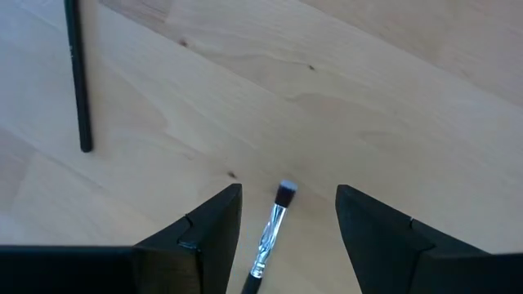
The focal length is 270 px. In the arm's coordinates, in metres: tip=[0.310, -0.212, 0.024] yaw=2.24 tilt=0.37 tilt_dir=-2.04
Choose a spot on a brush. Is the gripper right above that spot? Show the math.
Brush: pixel (288, 188)
Where the gripper would land: (292, 185)
Offset right in the picture ≈ -0.003 m
Offset up in the picture ≈ -0.002 m
Picture right, in the arm's axes = (cos(yaw), sin(yaw)) = (cos(2.24), sin(2.24)) = (-0.620, 0.784)
Picture up, in the arm's axes = (-sin(yaw), cos(yaw)) = (-0.784, -0.620)
Move = offset right · picture right + offset up · picture up = -0.003 · (-0.620, 0.784) + (-0.002) · (-0.784, -0.620) = (0.003, -0.001) m
New position = tip + move = (0.310, -0.212) + (0.003, -0.001) = (0.313, -0.213) m
Length of the move = √(0.003² + (-0.001)²) = 0.003 m
Lined up (within 0.02 m)? 0.003 < 0.02, so yes
